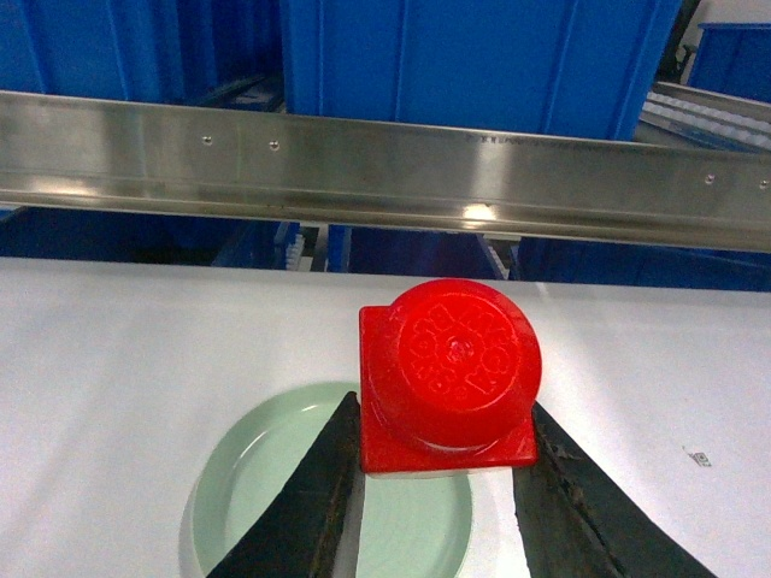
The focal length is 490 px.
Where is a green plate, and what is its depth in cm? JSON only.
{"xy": [258, 481], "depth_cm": 32.9}
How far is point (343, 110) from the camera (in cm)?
40.8
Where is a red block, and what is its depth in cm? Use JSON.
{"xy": [447, 376], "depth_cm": 7.4}
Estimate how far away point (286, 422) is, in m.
0.366
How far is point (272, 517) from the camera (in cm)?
6.6
